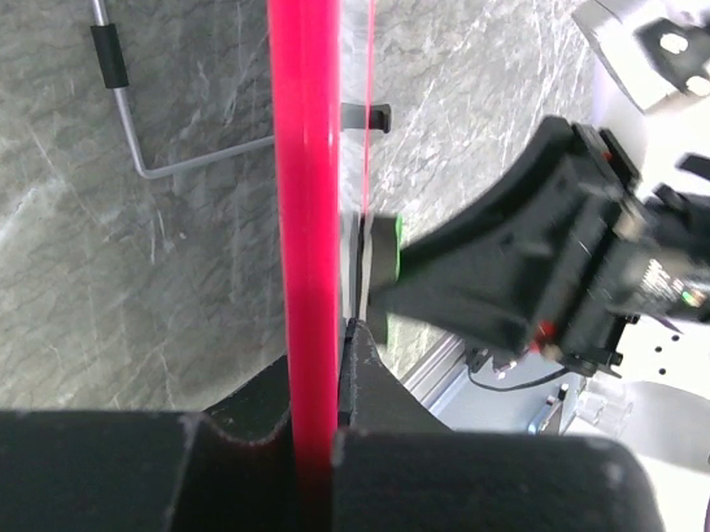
i need the depth for the point at (155, 31)
a. 13.7 inches
b. 9.7 inches
b. 9.7 inches
the camera and the point at (432, 49) more than 30 inches apart?
a. No
b. Yes
a. No
Who's closer to the camera, the point at (148, 275) or the point at (210, 354)?
a. the point at (148, 275)
b. the point at (210, 354)
a. the point at (148, 275)
how far apart the point at (8, 113) and the point at (155, 31)
a. 3.0 inches
b. 1.3 inches
c. 0.9 inches
d. 2.0 inches
a. 3.0 inches
